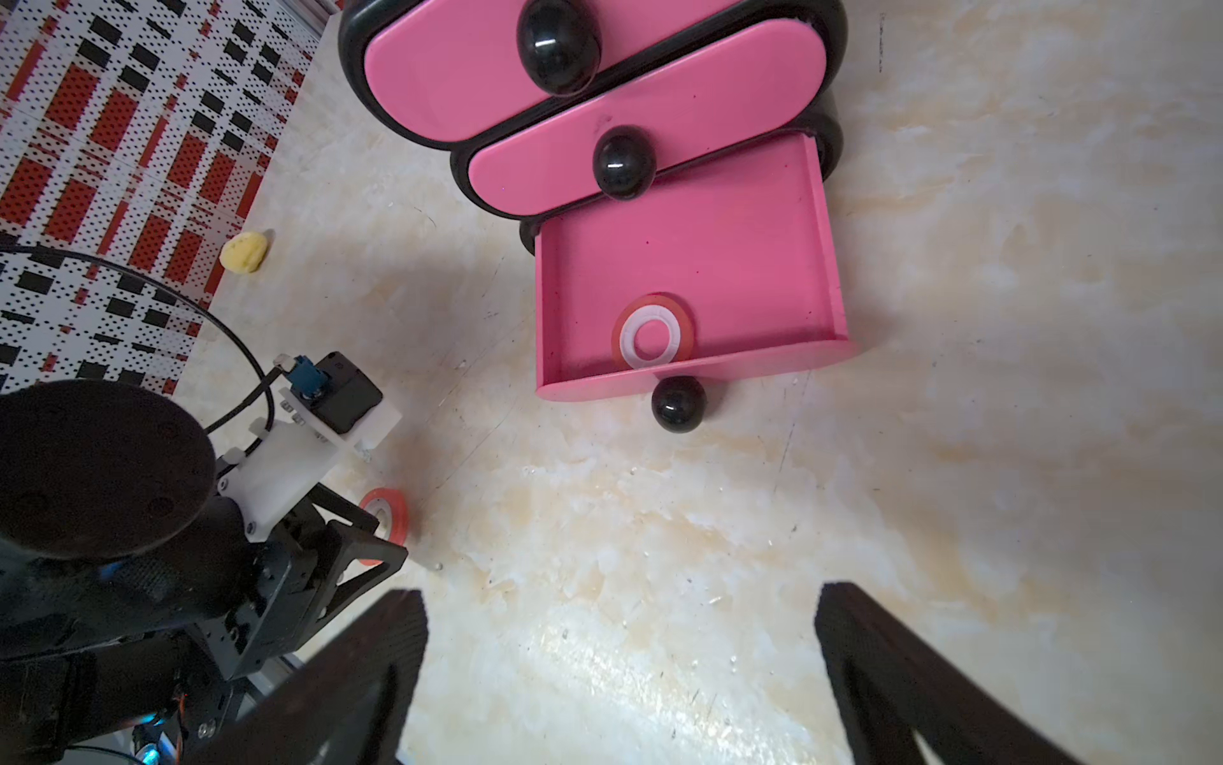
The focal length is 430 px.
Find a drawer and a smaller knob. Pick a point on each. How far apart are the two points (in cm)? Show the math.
Drawer: pixel (736, 88), depth ≈ 18.7 cm
Smaller knob: pixel (626, 163), depth ≈ 19.9 cm
Gap in the image plane ≈ 5.4 cm
Depth gap = 19.9 − 18.7 = 1.2 cm
Straight-line distance = √(gap in the image plane² + depth gap²) = √(5.4² + 1.2²) = 5.5 cm
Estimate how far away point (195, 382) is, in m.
0.55
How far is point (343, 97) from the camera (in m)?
0.59
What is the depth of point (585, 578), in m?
0.26
